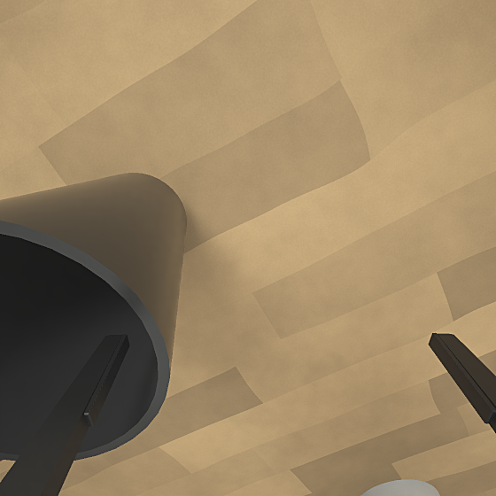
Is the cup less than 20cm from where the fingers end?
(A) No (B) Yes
B
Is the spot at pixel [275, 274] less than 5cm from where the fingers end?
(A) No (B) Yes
A
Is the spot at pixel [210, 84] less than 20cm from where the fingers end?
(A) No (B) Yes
B
